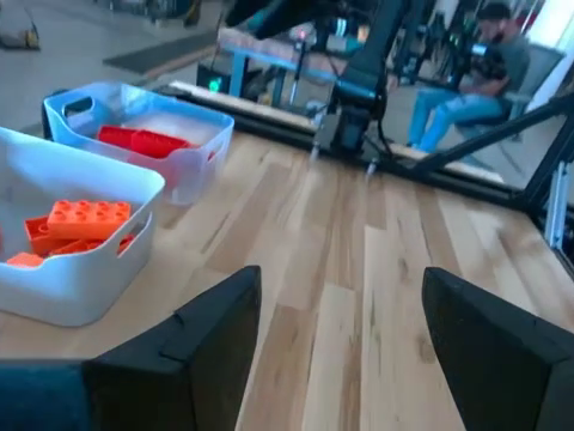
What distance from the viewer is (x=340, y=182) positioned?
0.64 meters

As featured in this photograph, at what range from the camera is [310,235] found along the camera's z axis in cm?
48.9

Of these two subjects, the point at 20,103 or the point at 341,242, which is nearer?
the point at 341,242

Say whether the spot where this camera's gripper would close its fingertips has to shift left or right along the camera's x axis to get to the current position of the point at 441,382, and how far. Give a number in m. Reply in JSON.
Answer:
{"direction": "right", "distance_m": 0.122}

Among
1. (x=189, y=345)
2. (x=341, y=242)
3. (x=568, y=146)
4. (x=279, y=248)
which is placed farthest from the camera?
(x=568, y=146)

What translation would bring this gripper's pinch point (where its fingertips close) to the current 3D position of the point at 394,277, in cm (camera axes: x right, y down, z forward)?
(11.0, 5.3, 34.3)

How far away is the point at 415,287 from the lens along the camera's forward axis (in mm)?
443

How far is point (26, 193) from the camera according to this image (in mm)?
413

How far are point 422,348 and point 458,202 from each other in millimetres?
384

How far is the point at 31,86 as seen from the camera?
297.4cm

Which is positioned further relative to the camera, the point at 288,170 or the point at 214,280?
the point at 288,170

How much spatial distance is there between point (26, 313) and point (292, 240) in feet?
0.88

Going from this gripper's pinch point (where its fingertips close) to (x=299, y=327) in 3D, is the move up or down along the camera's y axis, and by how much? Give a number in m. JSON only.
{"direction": "down", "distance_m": 0.084}

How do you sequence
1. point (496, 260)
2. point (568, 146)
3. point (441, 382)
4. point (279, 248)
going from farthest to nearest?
point (568, 146)
point (496, 260)
point (279, 248)
point (441, 382)

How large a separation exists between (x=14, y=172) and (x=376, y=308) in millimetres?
392

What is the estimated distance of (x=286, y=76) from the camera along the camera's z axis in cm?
192.8

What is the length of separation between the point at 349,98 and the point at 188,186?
1.098 ft

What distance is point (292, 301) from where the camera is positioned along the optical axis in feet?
1.27

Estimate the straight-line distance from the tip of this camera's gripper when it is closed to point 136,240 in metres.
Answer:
0.28

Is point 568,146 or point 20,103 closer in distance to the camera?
point 568,146

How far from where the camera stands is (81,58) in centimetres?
373.1

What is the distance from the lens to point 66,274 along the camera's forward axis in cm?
27.6

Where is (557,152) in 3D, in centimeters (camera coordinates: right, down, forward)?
(46.7, -10.8, 63.2)

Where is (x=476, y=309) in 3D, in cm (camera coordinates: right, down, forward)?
(4.0, 2.0, 7.8)

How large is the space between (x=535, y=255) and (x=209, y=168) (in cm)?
49.9

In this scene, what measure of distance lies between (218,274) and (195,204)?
129mm

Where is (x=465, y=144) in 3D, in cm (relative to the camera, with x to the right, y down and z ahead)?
(31.5, -12.6, 66.2)
